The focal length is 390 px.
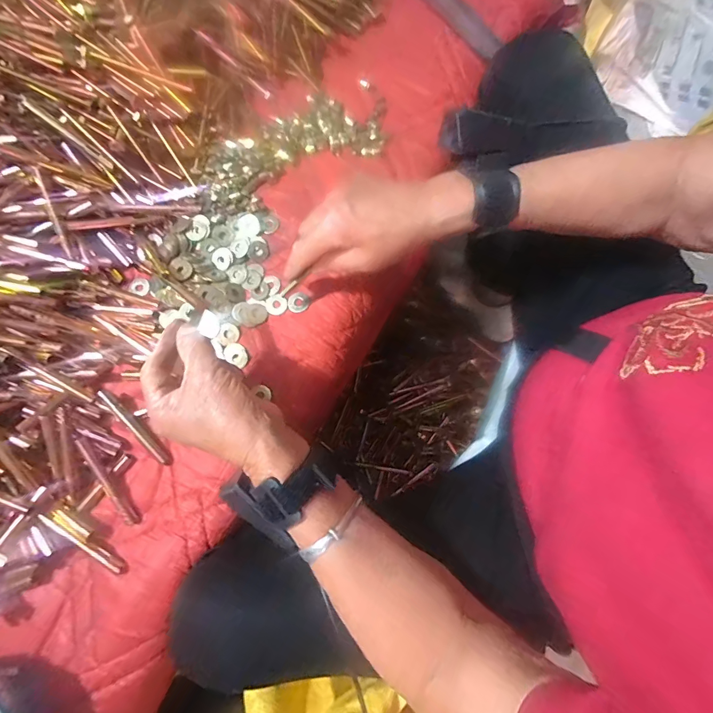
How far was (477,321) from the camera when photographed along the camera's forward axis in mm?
810

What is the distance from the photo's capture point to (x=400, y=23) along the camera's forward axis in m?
0.483

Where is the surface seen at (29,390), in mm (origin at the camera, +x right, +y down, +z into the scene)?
(-307, 32, 368)

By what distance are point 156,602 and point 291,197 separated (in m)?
0.413

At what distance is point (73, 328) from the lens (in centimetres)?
37.4

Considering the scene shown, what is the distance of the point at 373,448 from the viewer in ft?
2.499

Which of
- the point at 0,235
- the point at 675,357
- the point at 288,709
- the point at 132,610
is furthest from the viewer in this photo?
the point at 288,709

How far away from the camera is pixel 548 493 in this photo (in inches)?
12.14

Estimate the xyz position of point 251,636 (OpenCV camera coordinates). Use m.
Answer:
(-0.081, 0.217, 0.304)

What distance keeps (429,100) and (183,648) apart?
1.916 feet

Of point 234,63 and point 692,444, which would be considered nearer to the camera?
point 692,444

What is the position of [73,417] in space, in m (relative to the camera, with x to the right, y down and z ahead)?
(-0.265, 0.057, 0.367)

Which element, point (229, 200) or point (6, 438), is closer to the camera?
point (6, 438)

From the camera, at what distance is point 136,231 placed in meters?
0.419

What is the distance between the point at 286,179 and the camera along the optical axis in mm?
441

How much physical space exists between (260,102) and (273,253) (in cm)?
19.8

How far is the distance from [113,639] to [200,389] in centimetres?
24.2

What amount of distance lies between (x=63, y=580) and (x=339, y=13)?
66.9 cm

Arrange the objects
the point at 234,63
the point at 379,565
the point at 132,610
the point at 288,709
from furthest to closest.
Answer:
the point at 234,63, the point at 288,709, the point at 132,610, the point at 379,565

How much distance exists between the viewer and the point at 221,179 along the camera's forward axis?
0.439 m

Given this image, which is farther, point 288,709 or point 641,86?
point 641,86

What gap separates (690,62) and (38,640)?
156.4 cm

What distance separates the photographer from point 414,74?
465 mm
